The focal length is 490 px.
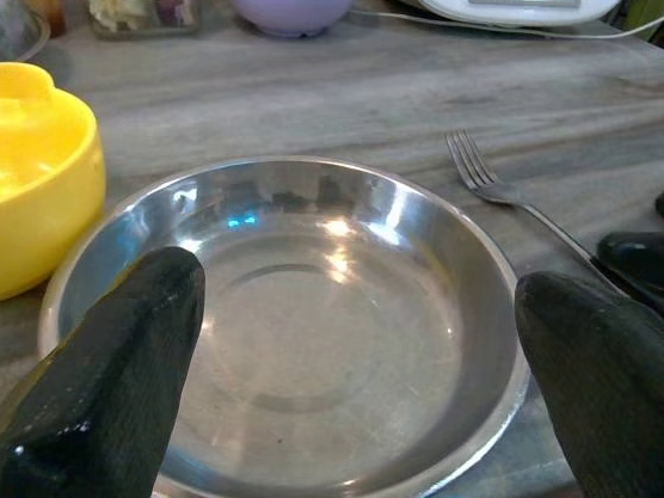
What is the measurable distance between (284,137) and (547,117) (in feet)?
0.660

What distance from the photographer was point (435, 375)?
0.597 ft

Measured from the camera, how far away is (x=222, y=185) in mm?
223

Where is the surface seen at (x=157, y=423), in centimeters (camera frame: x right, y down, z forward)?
(-2.7, 2.7, 7.5)

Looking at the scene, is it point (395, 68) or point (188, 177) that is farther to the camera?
point (395, 68)

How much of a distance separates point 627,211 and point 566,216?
0.041 m

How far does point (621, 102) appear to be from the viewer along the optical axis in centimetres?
39.9

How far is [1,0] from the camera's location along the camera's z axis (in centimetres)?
31.6

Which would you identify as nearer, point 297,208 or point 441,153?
point 297,208

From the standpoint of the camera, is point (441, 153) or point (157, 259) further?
point (441, 153)

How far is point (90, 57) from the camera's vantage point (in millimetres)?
381

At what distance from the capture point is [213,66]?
0.386 meters

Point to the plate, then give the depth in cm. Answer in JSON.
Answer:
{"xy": [289, 336], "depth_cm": 19.5}

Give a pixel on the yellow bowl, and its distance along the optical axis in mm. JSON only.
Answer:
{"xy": [6, 172], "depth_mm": 226}

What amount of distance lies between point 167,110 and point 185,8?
0.148 m

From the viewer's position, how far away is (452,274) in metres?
0.207

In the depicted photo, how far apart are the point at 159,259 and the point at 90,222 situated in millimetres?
119

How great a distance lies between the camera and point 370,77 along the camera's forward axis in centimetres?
39.3

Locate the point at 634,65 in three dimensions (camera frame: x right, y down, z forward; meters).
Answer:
(0.288, -0.175, 0.464)
